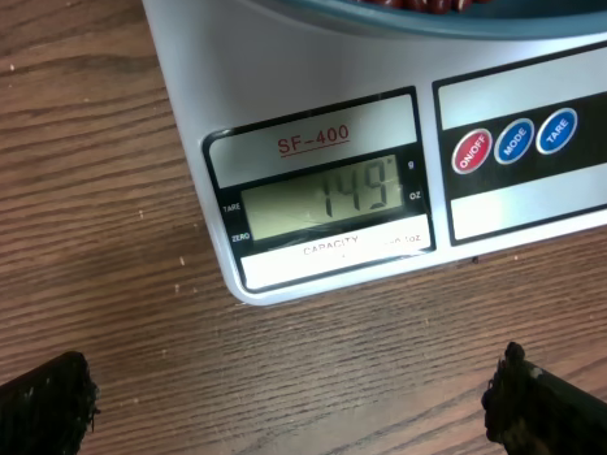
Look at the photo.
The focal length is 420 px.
Compare pixel [265, 13] with pixel [17, 107]: which one is closer to the camera? pixel [265, 13]
Compare pixel [11, 333] with pixel [419, 59]: which one is closer to the camera? pixel [419, 59]
Compare pixel [411, 199] with pixel [426, 371]: which one is closer to the camera? pixel [411, 199]
Depth of pixel [122, 69] from the viewer in inches? about 5.7 inches
Distance of pixel [122, 69] relative to pixel [17, 107] in inches? about 1.6 inches
I'm wondering how far pixel [419, 59] is from pixel [426, 371]. (in inches) about 4.7 inches
